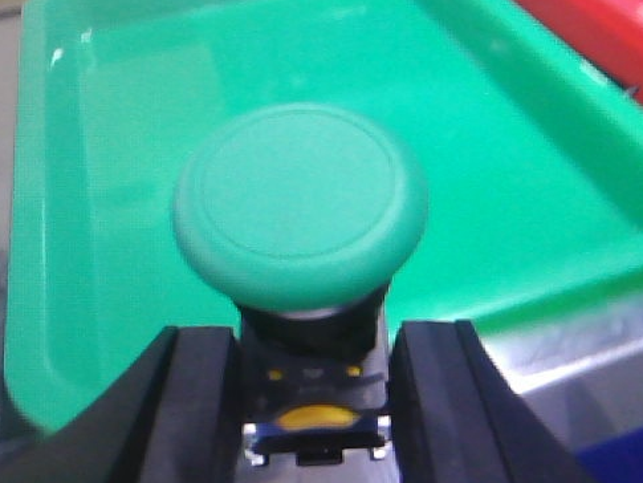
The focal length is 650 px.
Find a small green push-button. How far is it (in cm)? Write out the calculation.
Position in the image: (302, 201)
Endpoints: (174, 207), (426, 207)
Span in pixels = 426 − 174 = 252 px
Real span ≈ 3.6 cm
Distance from the camera = focal length × real span ÷ span in pixels = 650 × 3.6 ÷ 252 = 9.3 cm
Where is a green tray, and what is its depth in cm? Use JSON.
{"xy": [562, 191], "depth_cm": 28.7}
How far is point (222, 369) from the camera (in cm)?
10.2
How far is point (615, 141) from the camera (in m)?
0.275
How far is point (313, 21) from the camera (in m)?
0.418
